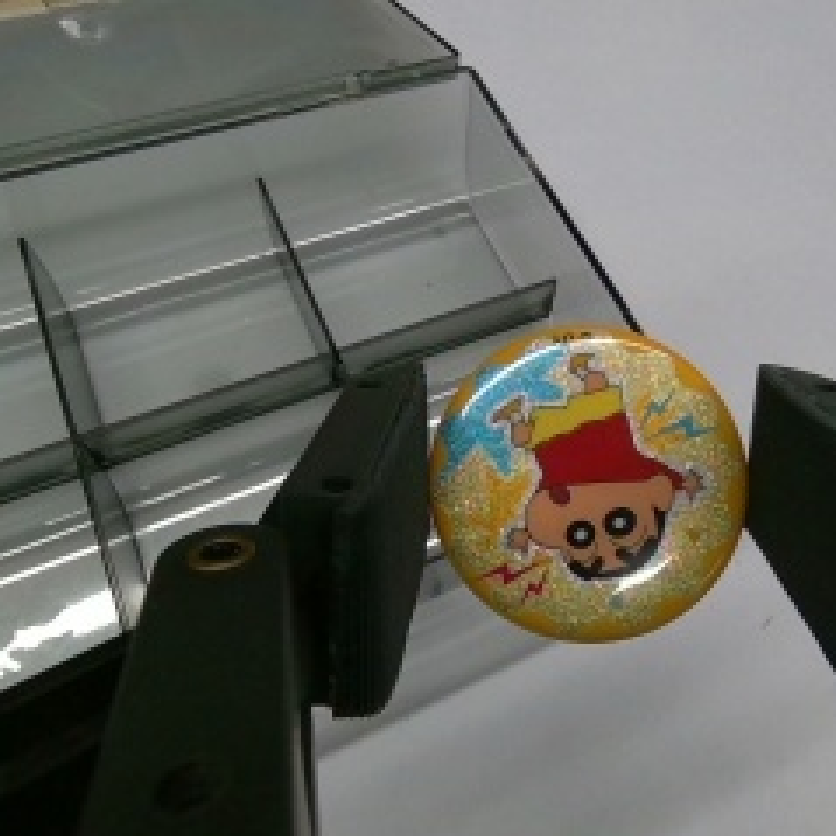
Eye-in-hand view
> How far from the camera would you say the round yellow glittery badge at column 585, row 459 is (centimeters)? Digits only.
9.7
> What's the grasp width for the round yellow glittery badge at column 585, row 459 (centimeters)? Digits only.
4.1
